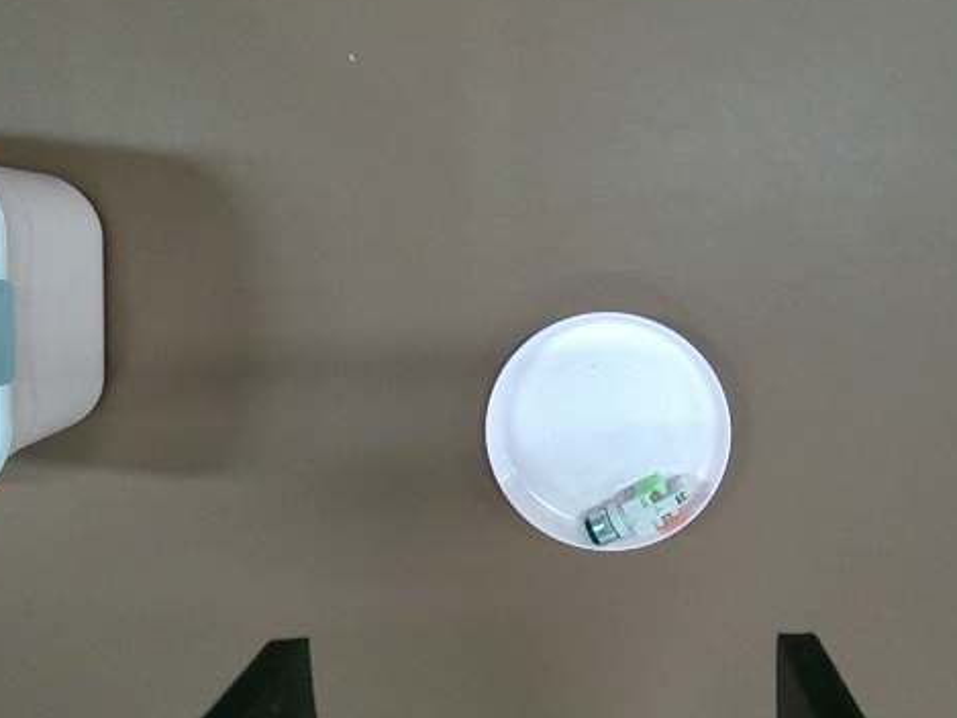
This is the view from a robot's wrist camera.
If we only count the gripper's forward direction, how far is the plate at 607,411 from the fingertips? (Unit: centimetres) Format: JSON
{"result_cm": 44.5}
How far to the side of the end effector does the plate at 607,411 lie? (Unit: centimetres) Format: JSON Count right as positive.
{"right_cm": 2.3}
